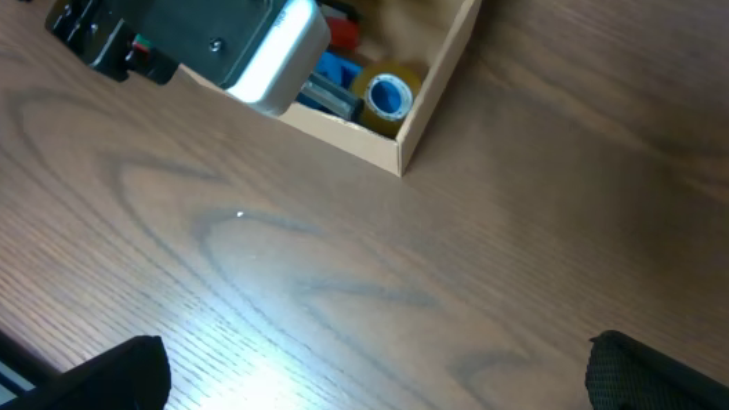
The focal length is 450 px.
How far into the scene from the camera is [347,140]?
316 mm

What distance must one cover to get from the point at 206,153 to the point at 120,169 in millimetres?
75

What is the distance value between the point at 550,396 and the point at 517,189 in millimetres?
158

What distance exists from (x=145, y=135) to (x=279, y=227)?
0.466ft

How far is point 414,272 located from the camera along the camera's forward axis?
1.150 ft

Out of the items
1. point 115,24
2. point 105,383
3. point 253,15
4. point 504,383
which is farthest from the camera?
point 504,383

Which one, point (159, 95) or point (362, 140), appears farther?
point (159, 95)

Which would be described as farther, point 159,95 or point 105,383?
point 159,95

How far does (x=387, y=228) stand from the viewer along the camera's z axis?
0.357 m

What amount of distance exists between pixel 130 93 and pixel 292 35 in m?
0.309

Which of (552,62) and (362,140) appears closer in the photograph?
(362,140)

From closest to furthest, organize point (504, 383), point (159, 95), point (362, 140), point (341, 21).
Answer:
point (362, 140) < point (504, 383) < point (341, 21) < point (159, 95)

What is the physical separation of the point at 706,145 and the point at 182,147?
16.69 inches

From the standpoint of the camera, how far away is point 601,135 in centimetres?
35.2

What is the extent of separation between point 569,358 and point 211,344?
0.276m

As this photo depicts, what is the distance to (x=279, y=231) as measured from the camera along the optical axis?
0.363 metres

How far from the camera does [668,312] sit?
13.03 inches

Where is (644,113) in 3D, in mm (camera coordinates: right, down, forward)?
(224, -73, 352)

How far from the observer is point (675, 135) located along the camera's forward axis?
13.68 inches

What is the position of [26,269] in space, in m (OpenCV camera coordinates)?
(-0.282, 0.054, 0.377)

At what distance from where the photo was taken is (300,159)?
37.0cm

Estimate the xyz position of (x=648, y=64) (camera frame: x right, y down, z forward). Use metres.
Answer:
(0.231, -0.115, 0.357)

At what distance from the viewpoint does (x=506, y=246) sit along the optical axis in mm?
347
